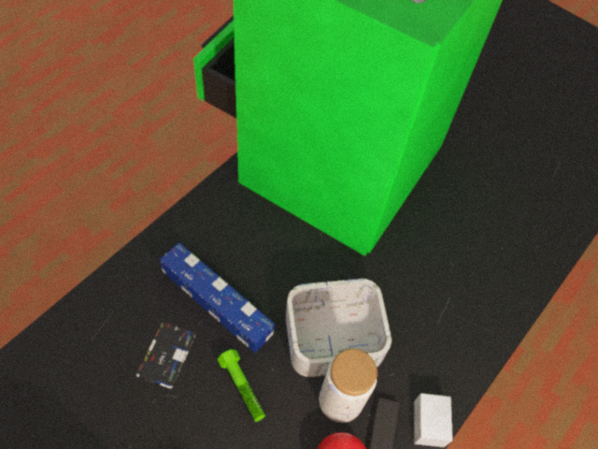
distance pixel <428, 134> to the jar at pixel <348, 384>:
37.3 centimeters
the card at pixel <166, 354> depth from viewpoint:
89.0 centimeters
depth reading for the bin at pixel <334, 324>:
92.8 centimeters
